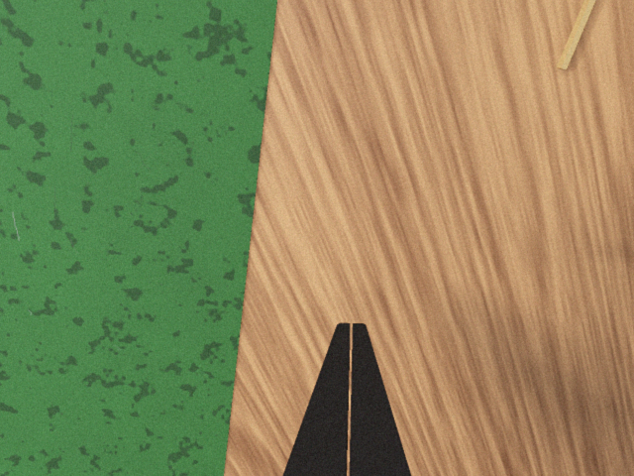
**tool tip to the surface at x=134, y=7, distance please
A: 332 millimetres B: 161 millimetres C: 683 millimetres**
B

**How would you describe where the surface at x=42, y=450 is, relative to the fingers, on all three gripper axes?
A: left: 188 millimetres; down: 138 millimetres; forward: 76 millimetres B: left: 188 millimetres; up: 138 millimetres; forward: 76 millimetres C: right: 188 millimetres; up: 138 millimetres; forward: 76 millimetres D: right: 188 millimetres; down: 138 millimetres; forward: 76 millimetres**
A

